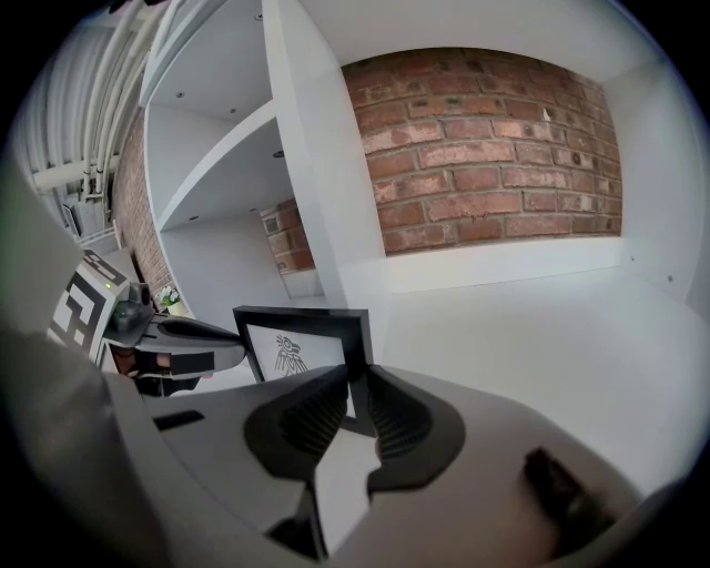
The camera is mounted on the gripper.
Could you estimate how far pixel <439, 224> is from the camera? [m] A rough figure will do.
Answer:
~0.35 meters
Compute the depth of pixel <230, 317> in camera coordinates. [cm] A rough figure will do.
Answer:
~26 centimeters
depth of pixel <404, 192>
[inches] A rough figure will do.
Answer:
~14 inches
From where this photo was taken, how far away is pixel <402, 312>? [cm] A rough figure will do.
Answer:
~28 centimeters
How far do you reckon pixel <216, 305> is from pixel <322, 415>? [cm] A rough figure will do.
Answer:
~29 centimeters
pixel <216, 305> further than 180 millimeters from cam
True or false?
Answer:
True
